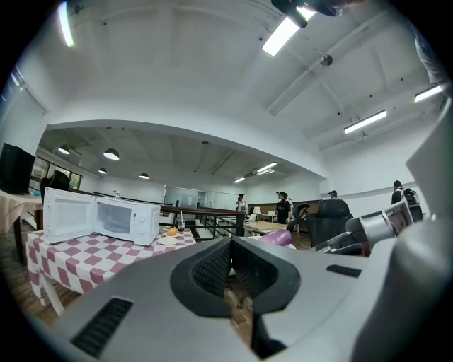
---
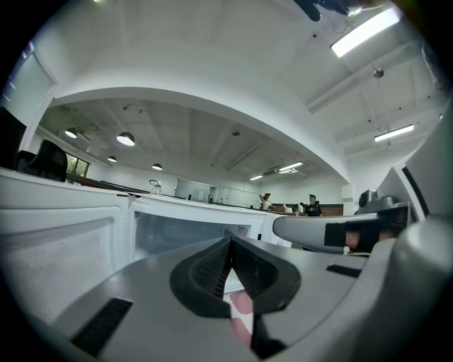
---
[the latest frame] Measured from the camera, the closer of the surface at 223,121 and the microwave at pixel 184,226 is the microwave at pixel 184,226.
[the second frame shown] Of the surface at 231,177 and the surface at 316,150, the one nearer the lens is the surface at 316,150.
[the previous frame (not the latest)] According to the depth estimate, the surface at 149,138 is 9.9 feet from the camera.
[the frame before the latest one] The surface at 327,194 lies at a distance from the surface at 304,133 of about 7.3 feet.
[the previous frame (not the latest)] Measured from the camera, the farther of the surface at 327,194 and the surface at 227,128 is the surface at 327,194.
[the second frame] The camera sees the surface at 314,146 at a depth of 5.7 feet.
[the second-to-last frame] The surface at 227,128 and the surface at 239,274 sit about 6.4 feet from each other.
